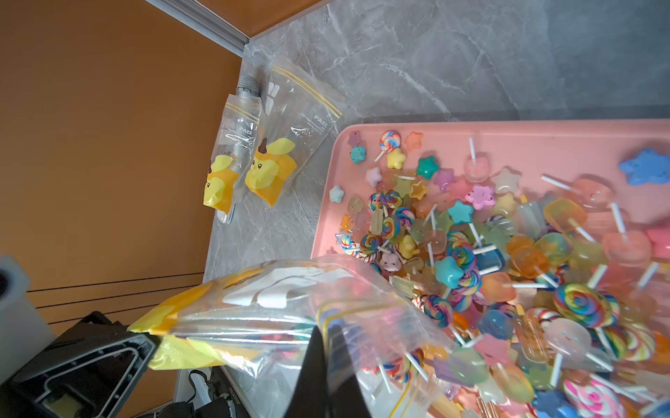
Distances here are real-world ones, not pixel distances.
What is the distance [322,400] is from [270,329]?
0.256 ft

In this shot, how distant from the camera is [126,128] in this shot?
502 mm

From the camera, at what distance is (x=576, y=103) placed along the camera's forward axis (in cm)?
19.1

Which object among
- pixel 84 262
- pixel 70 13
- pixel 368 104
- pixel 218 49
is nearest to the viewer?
pixel 368 104

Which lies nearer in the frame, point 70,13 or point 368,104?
point 368,104

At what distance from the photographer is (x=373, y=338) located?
9.7cm

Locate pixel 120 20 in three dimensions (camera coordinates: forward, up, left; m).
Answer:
(0.471, 0.346, 0.417)

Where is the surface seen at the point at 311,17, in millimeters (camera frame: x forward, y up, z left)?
(432, 320, 29)

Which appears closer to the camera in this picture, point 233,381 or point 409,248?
point 409,248

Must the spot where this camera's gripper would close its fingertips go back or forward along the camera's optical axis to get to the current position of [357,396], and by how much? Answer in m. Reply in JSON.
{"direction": "back", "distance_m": 0.033}

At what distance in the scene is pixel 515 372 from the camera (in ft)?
0.584

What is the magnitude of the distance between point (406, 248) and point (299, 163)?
0.225m

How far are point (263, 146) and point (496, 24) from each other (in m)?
0.321

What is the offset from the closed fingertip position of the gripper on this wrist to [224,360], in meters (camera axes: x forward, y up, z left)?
(0.056, -0.043, 0.067)

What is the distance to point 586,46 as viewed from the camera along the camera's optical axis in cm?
19.1

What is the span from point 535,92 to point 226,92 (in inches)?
25.93

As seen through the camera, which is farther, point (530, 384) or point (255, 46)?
point (255, 46)

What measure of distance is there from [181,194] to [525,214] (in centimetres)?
67.6

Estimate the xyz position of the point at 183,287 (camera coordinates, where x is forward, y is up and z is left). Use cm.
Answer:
(65.4, -21.6, 40.3)

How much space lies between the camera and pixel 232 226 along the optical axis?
0.560m

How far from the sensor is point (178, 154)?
22.89 inches

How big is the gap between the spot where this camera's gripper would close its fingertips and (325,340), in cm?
1.4

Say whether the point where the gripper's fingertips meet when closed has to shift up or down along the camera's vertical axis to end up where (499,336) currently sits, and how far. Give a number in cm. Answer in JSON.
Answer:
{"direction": "down", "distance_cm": 4.6}

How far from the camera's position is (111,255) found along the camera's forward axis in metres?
0.532

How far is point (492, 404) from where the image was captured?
0.198m

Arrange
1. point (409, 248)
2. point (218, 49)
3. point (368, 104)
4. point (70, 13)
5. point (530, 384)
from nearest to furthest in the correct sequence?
point (530, 384) → point (409, 248) → point (368, 104) → point (70, 13) → point (218, 49)

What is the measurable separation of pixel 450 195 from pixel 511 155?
0.059 meters
